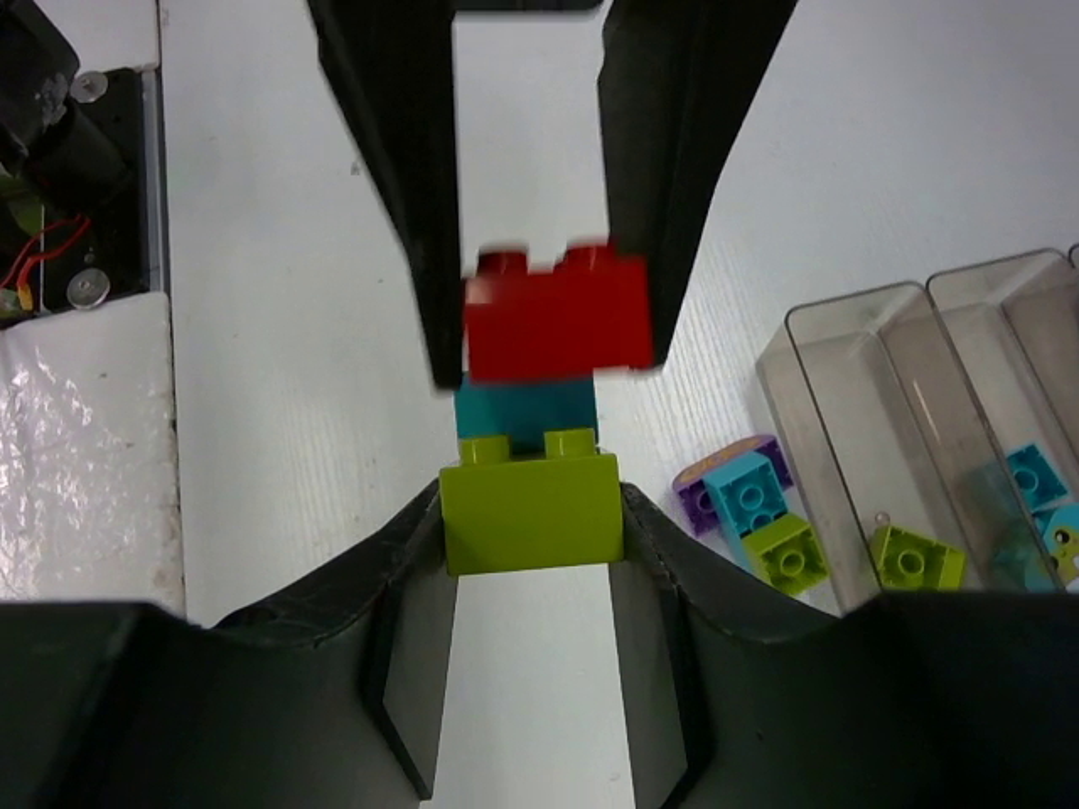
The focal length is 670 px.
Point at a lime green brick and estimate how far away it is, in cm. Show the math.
Pixel: (545, 513)
Edge pixels: (441, 509), (620, 493)
Apparent size = √((620 - 441)² + (509 - 493)²) = 180 px
True size ≈ 3.1 cm
Distance from the camera = focal length × true size / apparent size = 670 × 3.1 / 180 = 11.5 cm
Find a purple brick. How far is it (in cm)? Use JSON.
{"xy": [692, 489], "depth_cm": 35.8}
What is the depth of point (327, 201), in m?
0.460
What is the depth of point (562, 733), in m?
0.346
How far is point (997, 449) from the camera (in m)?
0.318
